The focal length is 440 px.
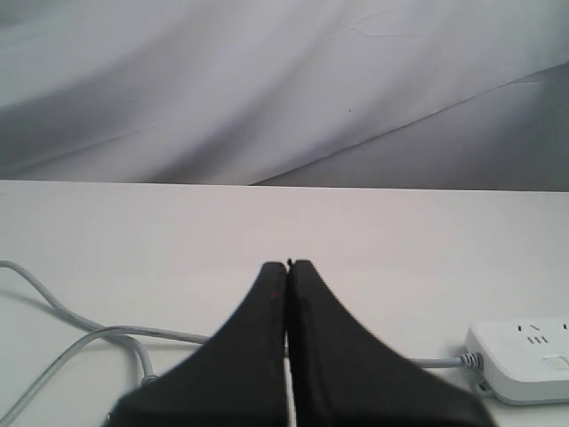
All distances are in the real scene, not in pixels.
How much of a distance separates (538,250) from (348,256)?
23.7 centimetres

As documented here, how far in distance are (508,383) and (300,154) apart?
0.619 m

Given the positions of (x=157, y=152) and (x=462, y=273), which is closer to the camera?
(x=462, y=273)

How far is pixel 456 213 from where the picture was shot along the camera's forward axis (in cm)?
62.3

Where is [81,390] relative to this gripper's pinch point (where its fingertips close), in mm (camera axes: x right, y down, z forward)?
(-153, 115, 213)

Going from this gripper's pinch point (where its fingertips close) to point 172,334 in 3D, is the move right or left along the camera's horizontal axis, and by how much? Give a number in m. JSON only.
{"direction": "left", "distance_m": 0.098}

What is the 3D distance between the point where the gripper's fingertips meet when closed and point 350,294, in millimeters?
343

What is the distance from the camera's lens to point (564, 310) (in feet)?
1.438

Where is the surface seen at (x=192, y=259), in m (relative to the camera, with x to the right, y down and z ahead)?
(-0.102, 0.074, 0.495)

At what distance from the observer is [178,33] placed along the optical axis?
77.3 cm

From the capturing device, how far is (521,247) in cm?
54.6

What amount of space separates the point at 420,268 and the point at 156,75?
0.571 metres

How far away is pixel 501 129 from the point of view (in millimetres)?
912

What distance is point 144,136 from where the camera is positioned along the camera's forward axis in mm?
836

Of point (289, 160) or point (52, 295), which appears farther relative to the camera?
point (289, 160)

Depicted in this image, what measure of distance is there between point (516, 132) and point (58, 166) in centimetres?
92.0

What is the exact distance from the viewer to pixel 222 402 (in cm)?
5.4

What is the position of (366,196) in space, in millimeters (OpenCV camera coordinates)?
(128, 3, 665)

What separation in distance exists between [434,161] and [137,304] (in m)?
0.708

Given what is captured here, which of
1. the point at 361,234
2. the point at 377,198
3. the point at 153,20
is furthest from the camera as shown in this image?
the point at 153,20

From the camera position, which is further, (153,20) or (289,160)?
(289,160)

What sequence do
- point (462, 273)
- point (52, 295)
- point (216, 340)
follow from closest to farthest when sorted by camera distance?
point (216, 340) < point (52, 295) < point (462, 273)

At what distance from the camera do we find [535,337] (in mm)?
362

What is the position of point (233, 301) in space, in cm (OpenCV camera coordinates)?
(-4.9, 10.5, 43.0)

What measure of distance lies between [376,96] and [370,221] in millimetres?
356

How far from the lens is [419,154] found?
0.920m

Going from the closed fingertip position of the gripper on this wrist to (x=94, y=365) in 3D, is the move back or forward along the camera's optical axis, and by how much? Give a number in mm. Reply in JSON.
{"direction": "forward", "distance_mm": 235}
